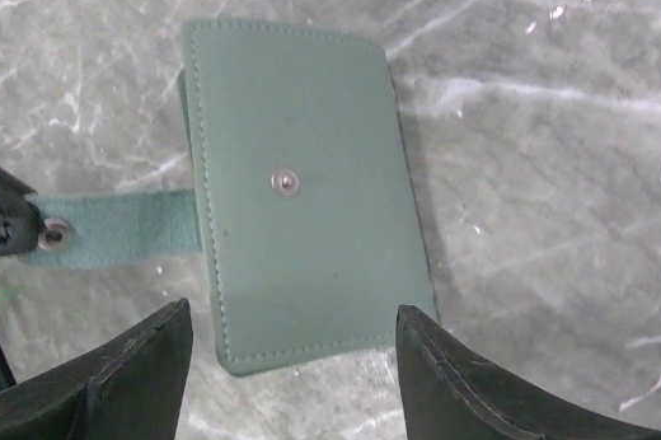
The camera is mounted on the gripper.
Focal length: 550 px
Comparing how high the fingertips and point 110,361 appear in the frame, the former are higher.
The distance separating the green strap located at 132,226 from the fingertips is 5.5 cm.
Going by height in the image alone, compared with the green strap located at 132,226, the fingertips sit lower.
